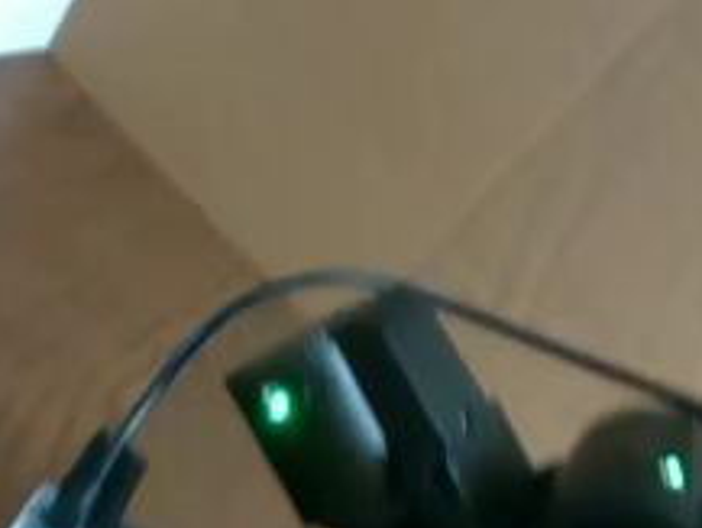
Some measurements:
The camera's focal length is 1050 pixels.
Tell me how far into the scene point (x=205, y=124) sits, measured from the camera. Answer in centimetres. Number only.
97.2
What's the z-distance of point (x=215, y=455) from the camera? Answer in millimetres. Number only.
785
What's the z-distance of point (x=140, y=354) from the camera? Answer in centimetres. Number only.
80.9
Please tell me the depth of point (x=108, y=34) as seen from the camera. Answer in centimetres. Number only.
99.2
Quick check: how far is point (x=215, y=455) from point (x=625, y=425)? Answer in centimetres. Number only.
51.2
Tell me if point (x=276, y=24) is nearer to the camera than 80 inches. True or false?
true
